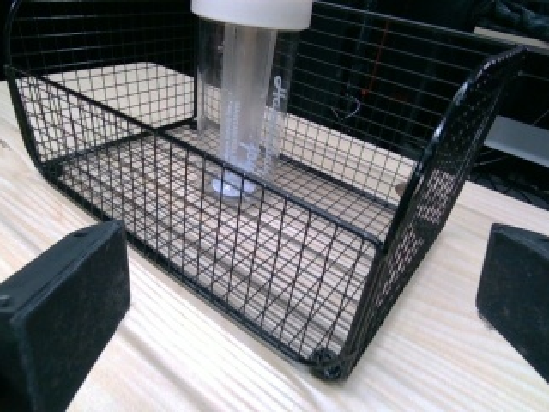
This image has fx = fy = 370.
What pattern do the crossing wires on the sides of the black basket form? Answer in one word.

Grid

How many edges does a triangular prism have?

A triangular prism has nine edges.

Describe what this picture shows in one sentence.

A clear bottle with a white lid stands in a black wire basket on a pale wooden surface, with two dark gripper fingers at the lower edges of the view.

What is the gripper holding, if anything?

The gripper isn't holding anything; its fingers are open and apart.

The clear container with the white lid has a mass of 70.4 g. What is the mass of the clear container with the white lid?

70.4 g

Is distance camera to the tumbler seen at column 246, row 95 smaller than 6.3 inches? Yes or no?

no

What distance is the point at column 512, row 217 from the camera at?

15.7 inches

